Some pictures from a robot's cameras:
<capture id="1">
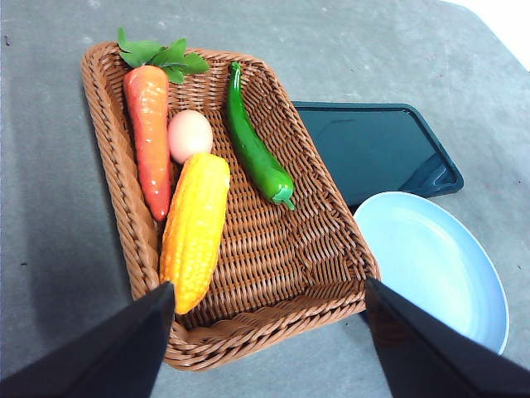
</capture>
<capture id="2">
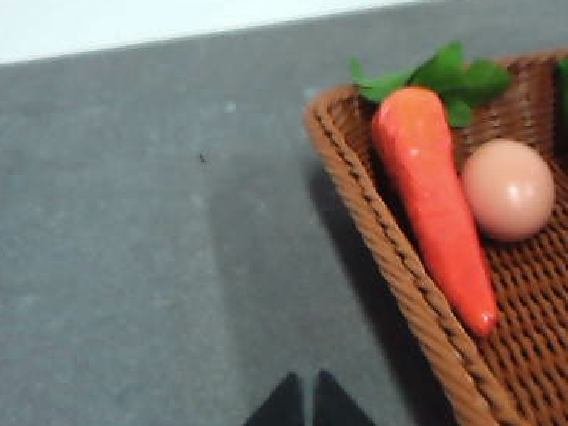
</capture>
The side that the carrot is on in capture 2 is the right.
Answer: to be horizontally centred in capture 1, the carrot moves right.
